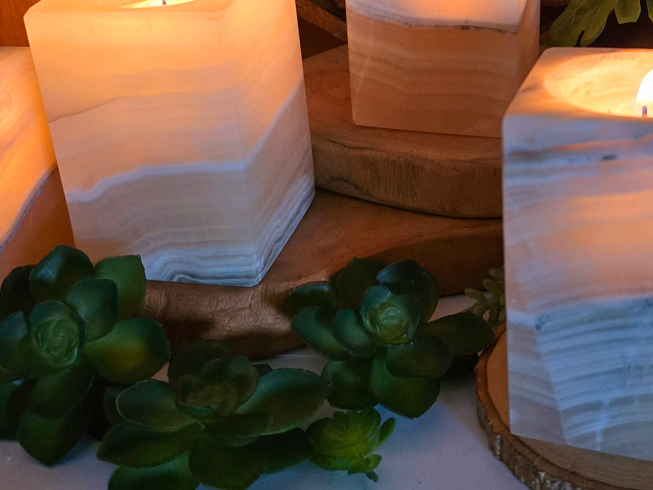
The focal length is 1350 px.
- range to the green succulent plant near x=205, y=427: 435mm
